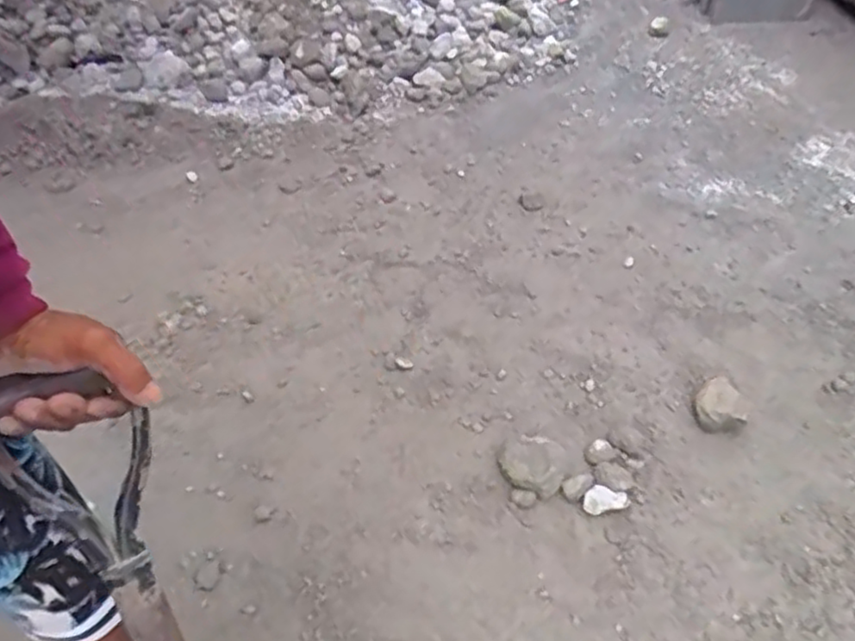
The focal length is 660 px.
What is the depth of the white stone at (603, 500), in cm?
115.8
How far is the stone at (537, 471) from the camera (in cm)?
120.0
